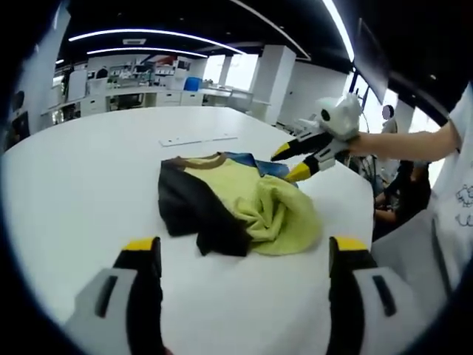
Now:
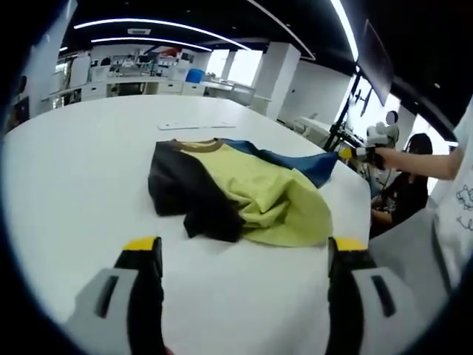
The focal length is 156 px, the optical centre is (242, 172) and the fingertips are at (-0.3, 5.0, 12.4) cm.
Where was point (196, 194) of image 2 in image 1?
[204, 212]
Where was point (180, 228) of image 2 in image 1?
[193, 247]
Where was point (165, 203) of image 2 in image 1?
[177, 224]
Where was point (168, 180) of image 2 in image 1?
[177, 203]
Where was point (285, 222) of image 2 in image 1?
[287, 232]
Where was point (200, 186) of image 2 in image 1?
[207, 204]
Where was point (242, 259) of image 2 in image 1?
[250, 271]
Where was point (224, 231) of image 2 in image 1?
[232, 245]
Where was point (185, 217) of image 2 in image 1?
[197, 237]
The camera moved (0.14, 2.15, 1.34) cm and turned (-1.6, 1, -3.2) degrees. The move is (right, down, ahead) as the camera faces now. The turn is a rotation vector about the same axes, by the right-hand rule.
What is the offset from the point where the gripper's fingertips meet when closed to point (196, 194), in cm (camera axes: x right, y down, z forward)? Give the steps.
In image 1: (204, 212)
Lens distortion: too large to triangulate
Depth by eye ≈ 17.6 cm
Right of the camera ≈ -5.4 cm
Down from the camera ≈ 2.5 cm
Offset = (right, down, depth) − fingertips = (-5.4, 2.5, 17.6) − (-0.3, 5.0, 12.4) = (-5.1, -2.5, 5.2) cm
Between the fingers? no
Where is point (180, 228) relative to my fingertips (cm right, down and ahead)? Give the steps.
In image 1: (193, 247)
Lens distortion: too large to triangulate
Depth by eye ≈ 18.0 cm
Right of the camera ≈ -8.0 cm
Down from the camera ≈ 7.2 cm
Offset = (right, down, depth) − fingertips = (-8.0, 7.2, 18.0) − (-0.3, 5.0, 12.4) = (-7.7, 2.2, 5.6) cm
Between the fingers? no
